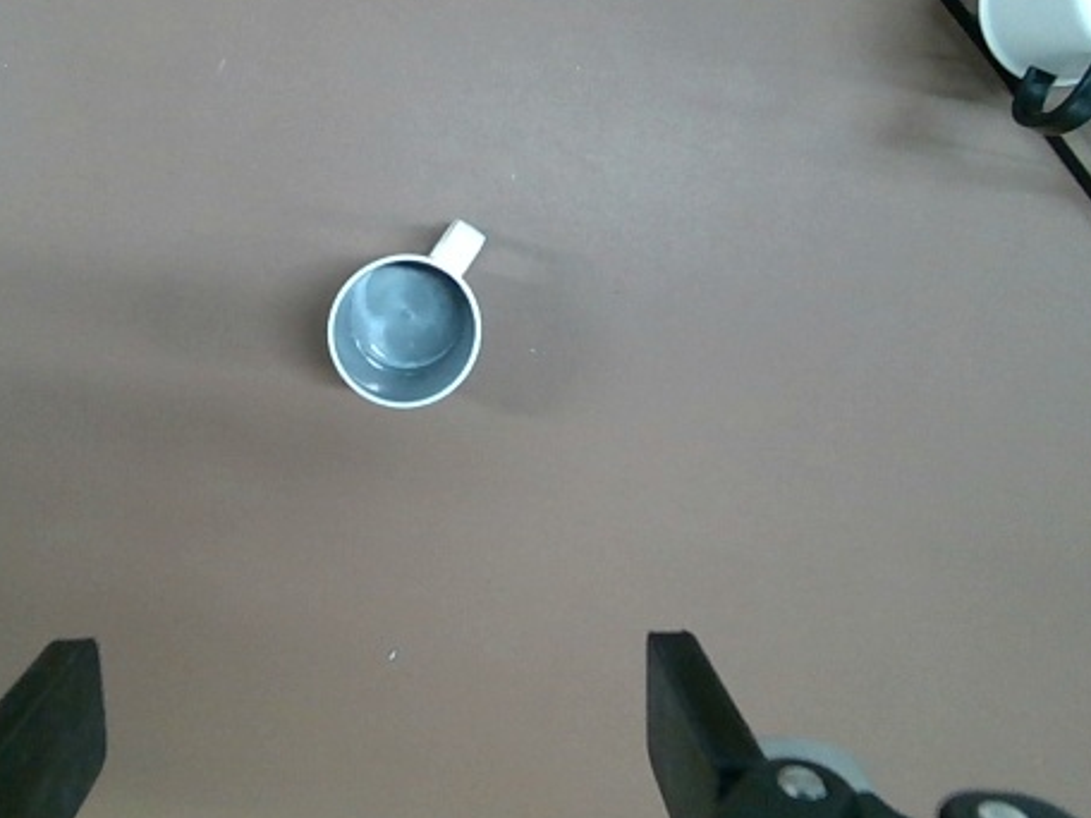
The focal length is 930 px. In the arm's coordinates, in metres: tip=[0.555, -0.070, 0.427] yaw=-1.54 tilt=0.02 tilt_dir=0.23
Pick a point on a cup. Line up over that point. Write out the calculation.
Cup: at (403, 321)
Where the gripper would land: (417, 343)
Gap right in the image ≈ -0.009 m
Gap up in the image ≈ 0.013 m
Image right, in the arm's axes = (cos(yaw), sin(yaw)) = (cos(-1.54), sin(-1.54)) = (0.031, -1.000)
Image up, in the arm's axes = (-sin(yaw), cos(yaw)) = (1.000, 0.031)
Move = gap right × image right + gap up × image up = -0.009 × (0.031, -1.000) + 0.013 × (1.000, 0.031) = (0.013, 0.009) m
Target = tip + move = (0.555, -0.070) + (0.013, 0.009) = (0.568, -0.061) m
Length of the move = √(0.013² + 0.009²) = 0.016 m
Already lined up (within 0.02 m)? 0.016 < 0.02, so yes
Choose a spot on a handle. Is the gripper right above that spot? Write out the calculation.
Handle: at (462, 237)
Where the gripper would land: (417, 343)
Gap right in the image ≈ 0.028 m
Gap up in the image ≈ 0.064 m
Image right, in the arm's axes = (cos(yaw), sin(yaw)) = (cos(-1.54), sin(-1.54)) = (0.031, -1.000)
Image up, in the arm's axes = (-sin(yaw), cos(yaw)) = (1.000, 0.031)
Move = gap right × image right + gap up × image up = 0.028 × (0.031, -1.000) + 0.064 × (1.000, 0.031) = (0.065, -0.026) m
Target = tip + move = (0.555, -0.070) + (0.065, -0.026) = (0.620, -0.096) m
Length of the move = √(0.065² + (-0.026)²) = 0.070 m
Lined up (within 0.02 m)? 0.070 ≥ 0.02, so no
